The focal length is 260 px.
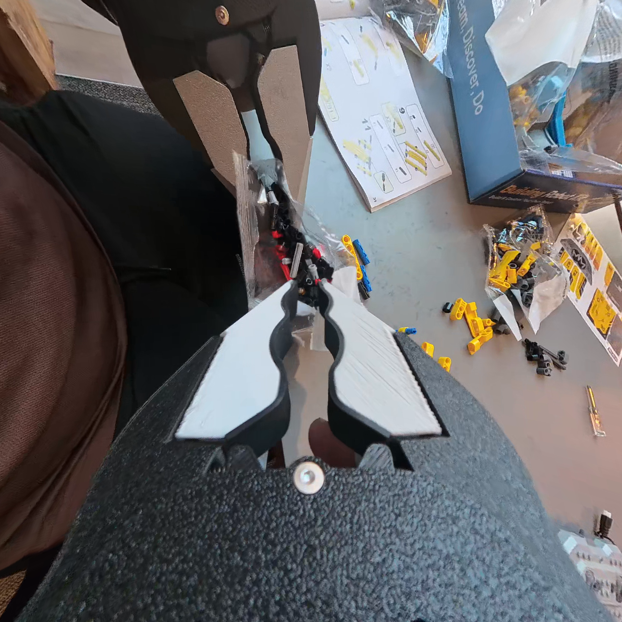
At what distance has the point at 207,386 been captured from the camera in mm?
76

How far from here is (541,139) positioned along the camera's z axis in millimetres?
295

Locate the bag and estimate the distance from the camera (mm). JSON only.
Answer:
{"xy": [296, 249], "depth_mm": 147}

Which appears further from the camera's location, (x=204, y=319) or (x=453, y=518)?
(x=204, y=319)

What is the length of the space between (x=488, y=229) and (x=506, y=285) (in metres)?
0.066

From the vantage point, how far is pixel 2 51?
0.615 meters

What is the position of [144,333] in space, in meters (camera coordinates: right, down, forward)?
(-0.159, 0.022, 0.249)

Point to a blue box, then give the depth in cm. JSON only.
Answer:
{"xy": [478, 111], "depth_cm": 27.4}

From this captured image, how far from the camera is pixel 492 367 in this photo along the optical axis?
274mm

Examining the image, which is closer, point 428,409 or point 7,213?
point 428,409

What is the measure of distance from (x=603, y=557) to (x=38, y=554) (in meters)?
0.543

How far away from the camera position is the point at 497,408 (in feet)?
0.884

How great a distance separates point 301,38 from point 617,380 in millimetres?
530

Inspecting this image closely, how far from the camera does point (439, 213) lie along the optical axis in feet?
0.905

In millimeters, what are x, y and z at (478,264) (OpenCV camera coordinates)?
(185, -52, 288)

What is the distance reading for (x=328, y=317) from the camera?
10.6 cm

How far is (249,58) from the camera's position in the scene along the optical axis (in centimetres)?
14.5

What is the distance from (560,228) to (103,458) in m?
0.576

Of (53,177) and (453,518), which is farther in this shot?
(53,177)
